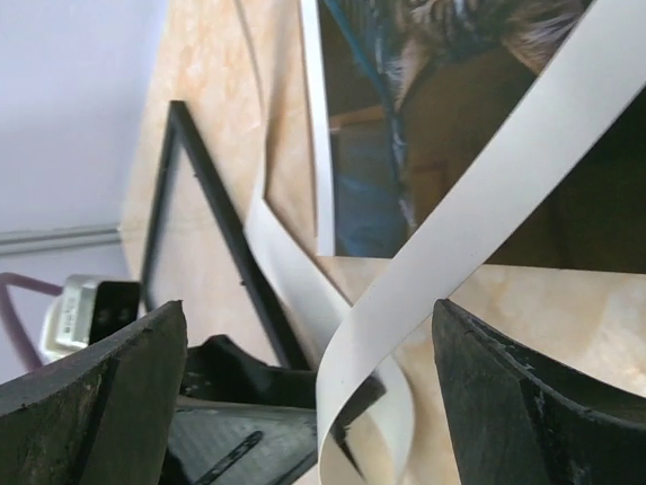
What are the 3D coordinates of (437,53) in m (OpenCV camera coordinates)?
(0.053, -0.086, 0.223)

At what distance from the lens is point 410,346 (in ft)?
0.870

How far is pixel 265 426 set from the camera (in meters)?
0.205

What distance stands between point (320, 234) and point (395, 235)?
0.069 metres

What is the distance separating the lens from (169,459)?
21.2 cm

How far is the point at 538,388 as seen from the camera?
0.083 metres

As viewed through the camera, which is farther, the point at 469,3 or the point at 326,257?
the point at 326,257

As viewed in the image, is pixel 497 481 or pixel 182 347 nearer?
pixel 497 481

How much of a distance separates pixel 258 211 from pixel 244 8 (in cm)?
15.8

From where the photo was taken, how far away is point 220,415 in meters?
0.209

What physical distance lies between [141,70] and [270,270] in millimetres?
377

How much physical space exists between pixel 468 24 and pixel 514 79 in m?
0.035

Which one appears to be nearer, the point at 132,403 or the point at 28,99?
the point at 132,403

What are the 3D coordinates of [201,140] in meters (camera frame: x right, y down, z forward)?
(-0.120, -0.100, 0.480)

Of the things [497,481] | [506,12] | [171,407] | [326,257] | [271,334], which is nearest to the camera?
[497,481]

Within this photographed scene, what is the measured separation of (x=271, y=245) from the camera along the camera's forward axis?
0.385m

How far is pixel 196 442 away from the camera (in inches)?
8.27

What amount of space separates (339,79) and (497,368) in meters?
0.226

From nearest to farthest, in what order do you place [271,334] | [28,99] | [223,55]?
[271,334] < [223,55] < [28,99]

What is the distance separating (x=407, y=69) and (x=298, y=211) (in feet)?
0.452

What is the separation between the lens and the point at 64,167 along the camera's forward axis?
72.0 centimetres

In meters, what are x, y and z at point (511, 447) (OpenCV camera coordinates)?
(0.035, 0.038, 0.090)

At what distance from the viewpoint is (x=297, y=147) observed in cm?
33.6
